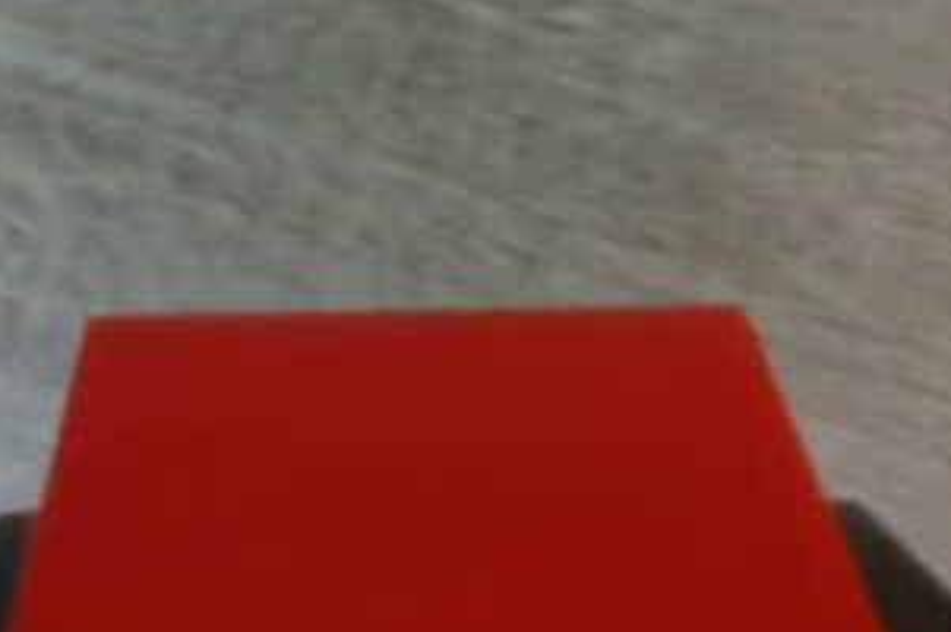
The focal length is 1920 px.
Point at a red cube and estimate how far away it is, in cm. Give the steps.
Location: (434, 522)
Endpoints: (30, 538), (845, 538)
Apparent size = 845 - 30 = 815 px
True size ≈ 3.8 cm
Depth = focal length × true size / apparent size = 1920 × 3.8 / 815 = 9.0 cm
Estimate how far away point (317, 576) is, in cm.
8.7
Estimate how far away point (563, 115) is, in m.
0.207
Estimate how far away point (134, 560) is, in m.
0.089
